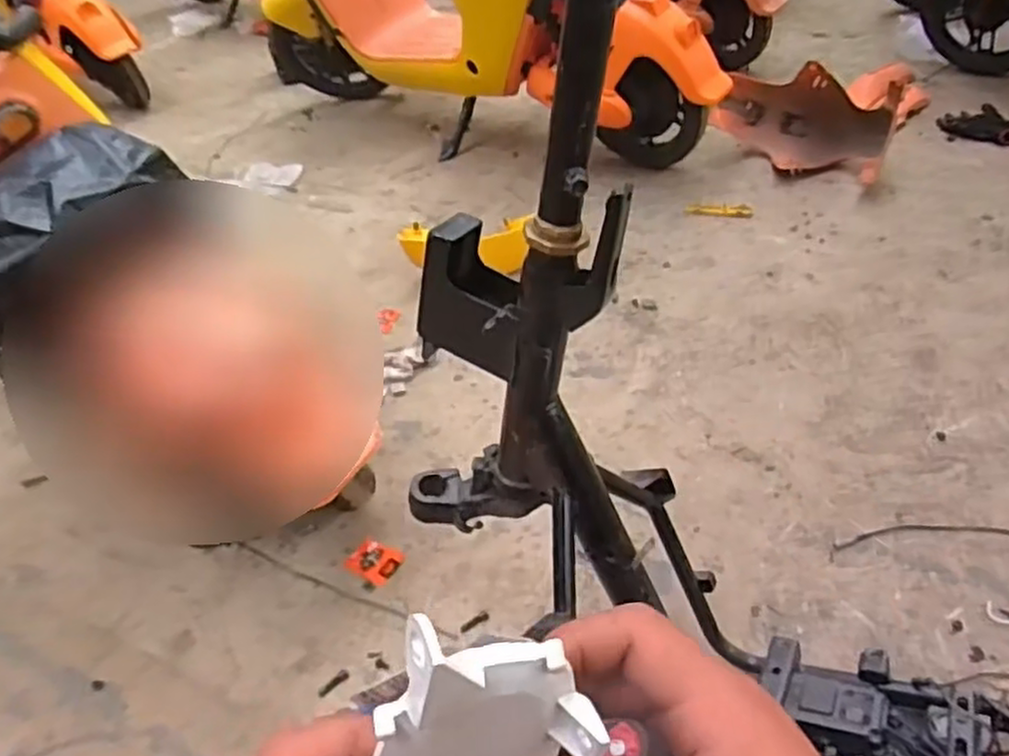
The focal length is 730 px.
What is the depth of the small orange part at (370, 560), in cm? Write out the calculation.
Opposite edges: (397, 549), (367, 585)
True size ≈ 6.4 cm
Size in pixels = √((397 − 367)² + (585 − 549)²) = 47 px
Distance from the camera = focal length × true size ÷ size in pixels = 730 × 6.4 ÷ 47 = 99.4 cm
